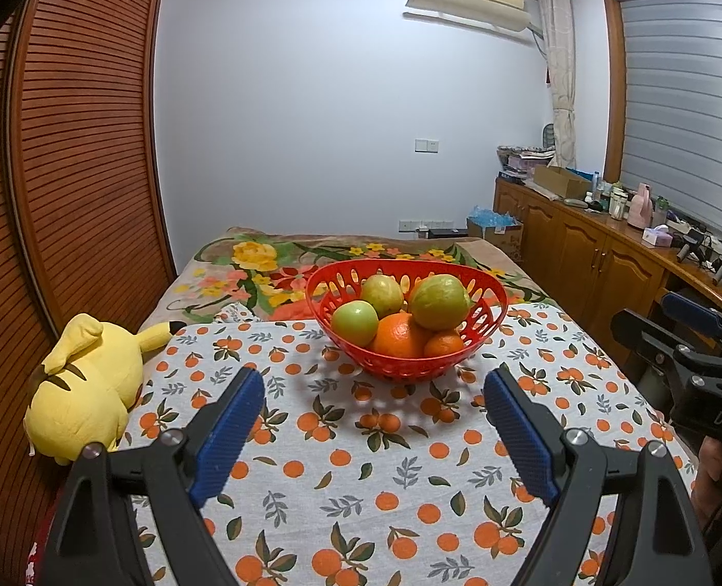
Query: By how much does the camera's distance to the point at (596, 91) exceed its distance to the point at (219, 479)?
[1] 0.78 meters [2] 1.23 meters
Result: 2
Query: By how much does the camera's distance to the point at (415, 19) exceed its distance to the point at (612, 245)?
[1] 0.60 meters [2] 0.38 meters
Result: 2
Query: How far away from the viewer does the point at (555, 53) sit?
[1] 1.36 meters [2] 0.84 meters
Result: 1
